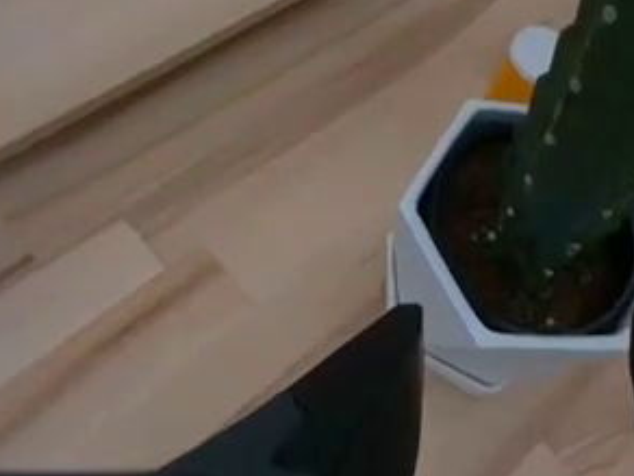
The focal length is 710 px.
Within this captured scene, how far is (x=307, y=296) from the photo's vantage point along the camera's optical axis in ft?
1.487

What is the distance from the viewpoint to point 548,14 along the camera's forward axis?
552mm

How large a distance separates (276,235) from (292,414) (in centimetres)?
39.4

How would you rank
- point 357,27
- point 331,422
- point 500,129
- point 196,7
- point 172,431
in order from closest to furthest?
point 331,422 → point 500,129 → point 172,431 → point 196,7 → point 357,27

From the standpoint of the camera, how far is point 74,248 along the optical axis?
0.450 metres

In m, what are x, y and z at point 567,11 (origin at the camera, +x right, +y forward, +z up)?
(0.208, 0.556, 0.190)

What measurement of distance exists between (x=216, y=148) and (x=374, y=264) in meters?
0.127

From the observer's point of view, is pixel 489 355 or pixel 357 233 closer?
pixel 489 355

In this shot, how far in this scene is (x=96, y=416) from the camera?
1.381ft

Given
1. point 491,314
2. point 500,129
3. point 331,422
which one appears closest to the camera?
point 331,422

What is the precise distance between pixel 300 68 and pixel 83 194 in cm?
16.4

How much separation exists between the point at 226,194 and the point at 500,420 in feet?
0.743

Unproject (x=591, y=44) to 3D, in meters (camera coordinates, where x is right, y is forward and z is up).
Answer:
(0.086, 0.208, 0.061)

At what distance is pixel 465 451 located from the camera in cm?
43.0

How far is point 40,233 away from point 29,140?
56 mm

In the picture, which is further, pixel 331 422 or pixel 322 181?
pixel 322 181

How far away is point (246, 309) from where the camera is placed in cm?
44.8

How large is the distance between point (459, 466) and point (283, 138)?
0.794ft

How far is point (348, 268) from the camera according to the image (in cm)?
46.3

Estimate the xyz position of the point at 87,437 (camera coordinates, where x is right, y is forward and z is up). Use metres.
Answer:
(-0.120, 0.417, -0.108)

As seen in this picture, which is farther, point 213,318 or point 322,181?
point 322,181

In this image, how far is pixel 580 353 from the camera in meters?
0.315

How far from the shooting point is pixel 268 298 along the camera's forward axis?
451 millimetres
